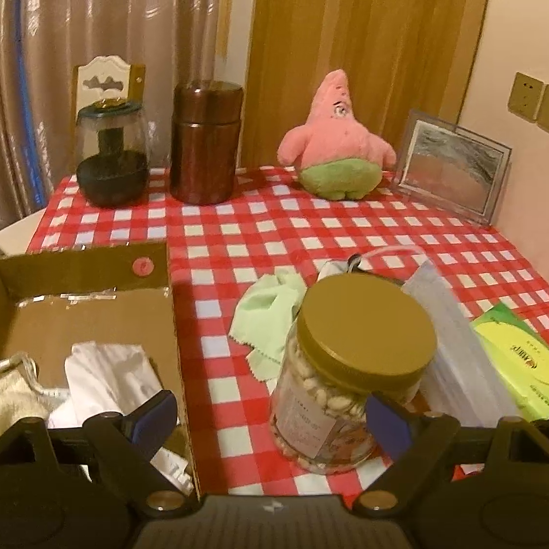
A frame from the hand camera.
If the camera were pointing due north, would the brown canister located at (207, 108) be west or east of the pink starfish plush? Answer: west
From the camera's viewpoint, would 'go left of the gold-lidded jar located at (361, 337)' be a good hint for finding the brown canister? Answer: yes
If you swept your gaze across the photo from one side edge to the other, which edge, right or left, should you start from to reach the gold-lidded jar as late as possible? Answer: left
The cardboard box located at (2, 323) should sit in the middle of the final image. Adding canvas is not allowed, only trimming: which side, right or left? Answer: right
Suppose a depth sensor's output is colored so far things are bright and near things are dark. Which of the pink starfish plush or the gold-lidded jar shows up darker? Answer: the gold-lidded jar
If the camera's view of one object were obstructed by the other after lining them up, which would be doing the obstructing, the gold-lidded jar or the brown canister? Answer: the gold-lidded jar
